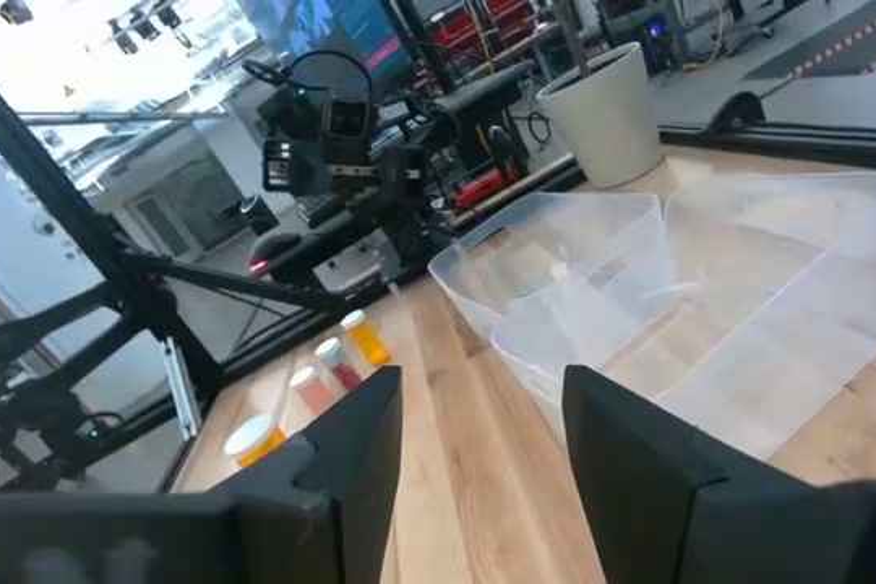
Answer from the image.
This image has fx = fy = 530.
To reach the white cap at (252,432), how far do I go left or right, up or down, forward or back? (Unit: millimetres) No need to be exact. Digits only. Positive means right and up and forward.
[-155, -205, 273]
